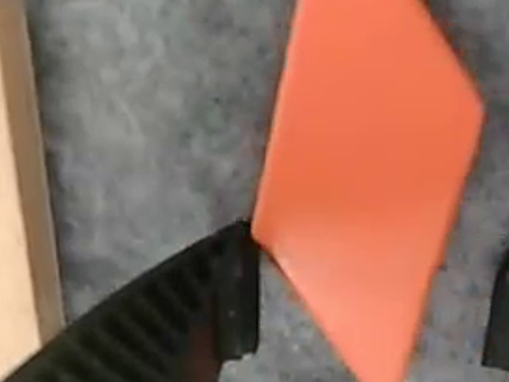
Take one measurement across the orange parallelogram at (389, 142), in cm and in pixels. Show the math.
True span: about 2.6 cm
Endpoints: (273, 119), (473, 159)
Span in pixels = sqrt((473 - 273)^2 + (159 - 119)^2) = 204 px
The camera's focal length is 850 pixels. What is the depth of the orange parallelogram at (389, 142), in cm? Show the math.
Depth = focal length * true span / span in pixels = 850 * 2.6 / 204 = 10.8 cm
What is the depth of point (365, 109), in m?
0.106
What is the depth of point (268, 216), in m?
0.113
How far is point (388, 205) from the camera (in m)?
0.110
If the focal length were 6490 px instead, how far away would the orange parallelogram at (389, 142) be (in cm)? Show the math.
Depth = focal length * true span / span in pixels = 6490 * 2.6 / 204 = 82.7 cm
